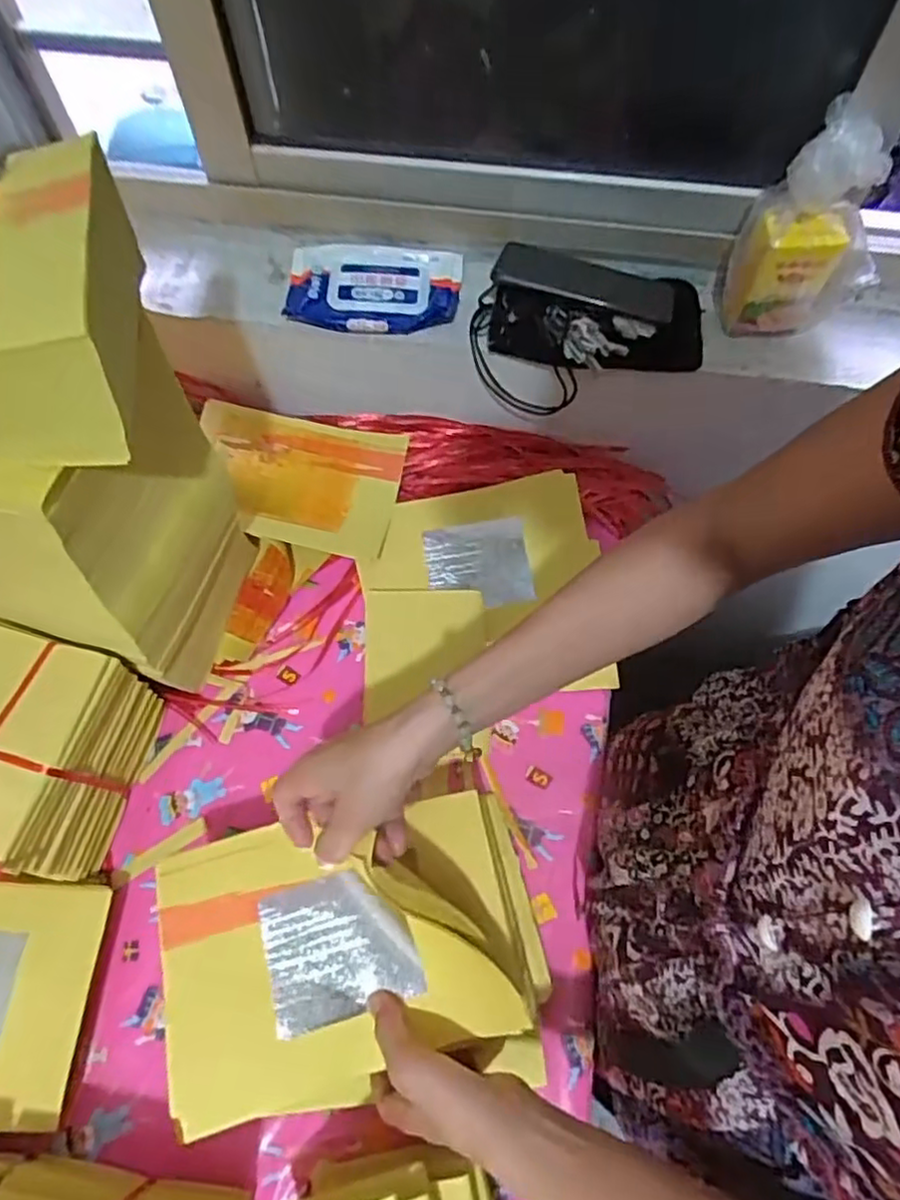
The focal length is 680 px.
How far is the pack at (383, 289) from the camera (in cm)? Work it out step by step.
Opposite edges: (288, 284), (460, 296)
Actual size ~ 17.2 cm
Size in the image = sqrt((460 - 288)**2 + (296 - 284)**2) = 172 px
Distance from the camera = focal length * actual size / size in the image = 680 * 17.2 / 172 = 68.0 cm
